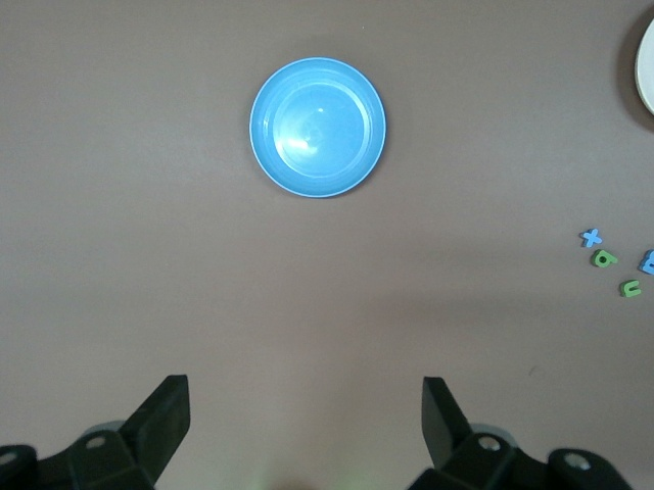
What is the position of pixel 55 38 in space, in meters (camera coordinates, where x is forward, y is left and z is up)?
(0.593, 0.414, 0.319)

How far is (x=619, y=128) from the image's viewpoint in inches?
23.09

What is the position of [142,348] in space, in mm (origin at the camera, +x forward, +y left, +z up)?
(663, 316, -167)

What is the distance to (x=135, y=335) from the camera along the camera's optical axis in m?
0.66

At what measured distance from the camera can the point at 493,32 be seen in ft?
1.88

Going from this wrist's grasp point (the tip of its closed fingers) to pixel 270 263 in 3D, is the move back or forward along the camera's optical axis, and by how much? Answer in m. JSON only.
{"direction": "forward", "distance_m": 0.470}

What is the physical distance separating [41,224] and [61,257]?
6.2 centimetres

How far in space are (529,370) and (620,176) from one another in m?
0.33

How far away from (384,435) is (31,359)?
0.62 metres

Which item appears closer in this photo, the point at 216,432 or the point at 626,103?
the point at 626,103

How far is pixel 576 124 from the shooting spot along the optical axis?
1.928 ft

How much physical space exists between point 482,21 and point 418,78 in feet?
0.39

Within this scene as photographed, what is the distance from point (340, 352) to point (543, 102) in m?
0.50

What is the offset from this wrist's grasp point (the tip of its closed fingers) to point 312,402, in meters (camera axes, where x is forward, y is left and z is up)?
(0.503, 0.020, -0.197)

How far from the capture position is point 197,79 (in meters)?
0.59

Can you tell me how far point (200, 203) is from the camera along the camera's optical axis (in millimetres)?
623

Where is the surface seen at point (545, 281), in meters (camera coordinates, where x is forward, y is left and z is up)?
(0.625, -0.341, -0.051)

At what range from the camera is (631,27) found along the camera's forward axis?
1.859ft

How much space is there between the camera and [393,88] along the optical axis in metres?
0.59

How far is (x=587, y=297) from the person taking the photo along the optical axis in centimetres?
62.6

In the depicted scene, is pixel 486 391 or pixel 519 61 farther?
pixel 486 391

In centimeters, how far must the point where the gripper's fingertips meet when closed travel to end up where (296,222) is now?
47.2

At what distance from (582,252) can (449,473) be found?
64.6cm

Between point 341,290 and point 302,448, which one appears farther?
point 302,448

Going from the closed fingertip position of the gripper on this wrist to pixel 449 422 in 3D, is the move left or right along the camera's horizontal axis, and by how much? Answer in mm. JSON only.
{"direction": "right", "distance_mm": 46}
